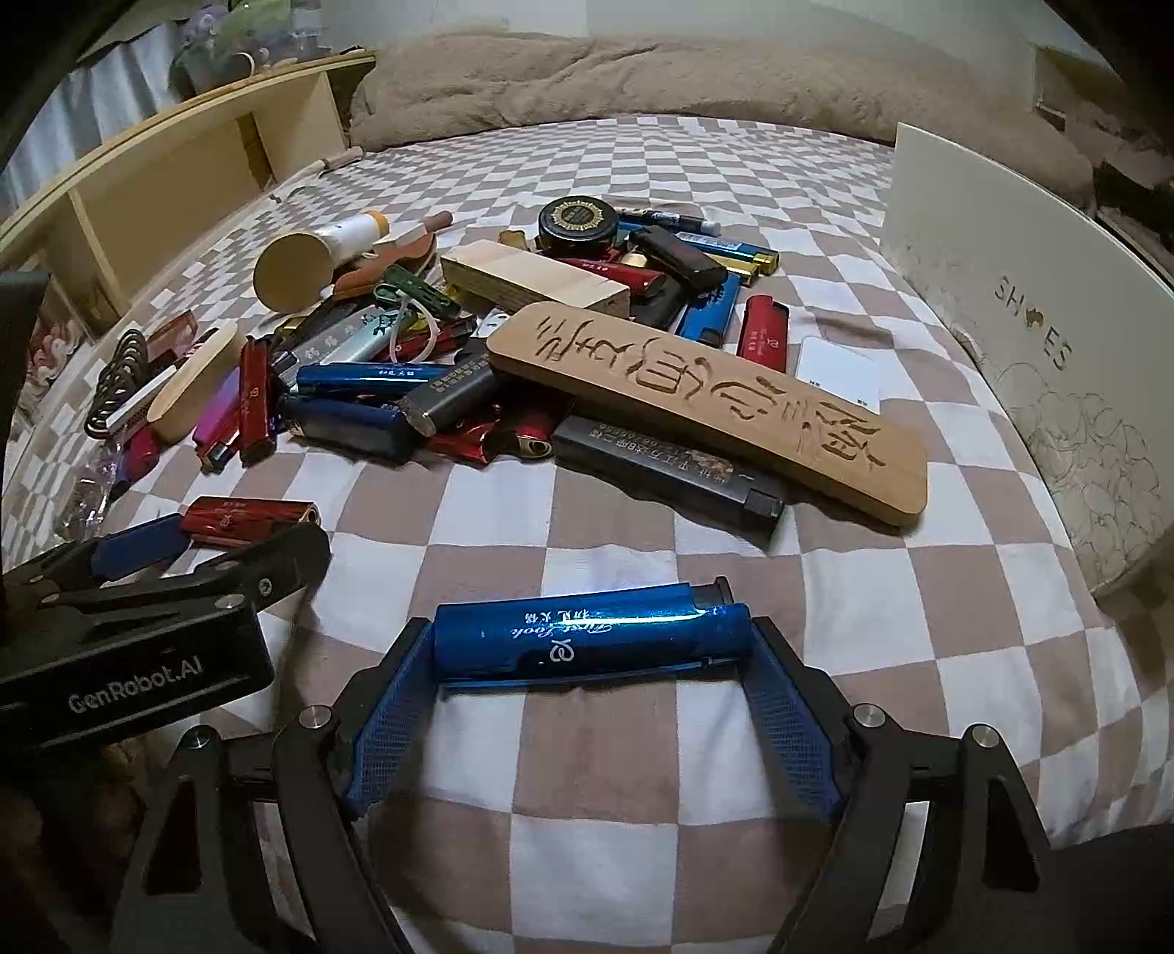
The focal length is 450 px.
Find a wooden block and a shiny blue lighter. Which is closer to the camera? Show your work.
Wooden block: pixel (703, 395), depth ≈ 14.3 cm
Shiny blue lighter: pixel (674, 627), depth ≈ 10.2 cm
Depths: 10.2 < 14.3
Closer to the camera: shiny blue lighter
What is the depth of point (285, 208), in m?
0.515
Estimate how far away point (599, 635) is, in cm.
10.3
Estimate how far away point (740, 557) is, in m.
0.124
